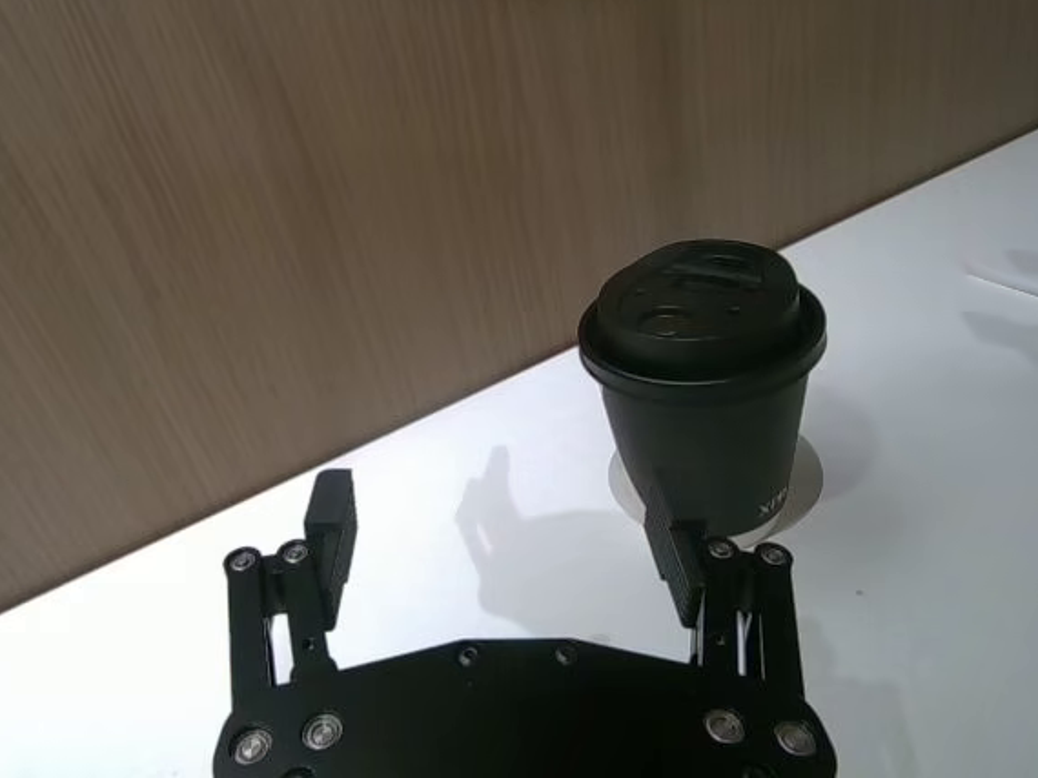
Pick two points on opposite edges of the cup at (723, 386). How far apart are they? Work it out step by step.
Real size ≈ 8.4 cm
Edges: (580, 350), (803, 407)
Apparent size = √((803 - 580)² + (407 - 350)²) = 230 px
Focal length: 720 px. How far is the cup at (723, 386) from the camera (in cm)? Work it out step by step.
Depth = focal length · real size / apparent size = 720 · 8.4 / 230 = 26.3 cm
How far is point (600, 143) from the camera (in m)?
0.417
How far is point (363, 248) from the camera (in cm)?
37.4
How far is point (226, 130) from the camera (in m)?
0.323
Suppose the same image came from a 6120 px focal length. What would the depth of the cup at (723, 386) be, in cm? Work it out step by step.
Depth = focal length · real size / apparent size = 6120 · 8.4 / 230 = 223.5 cm
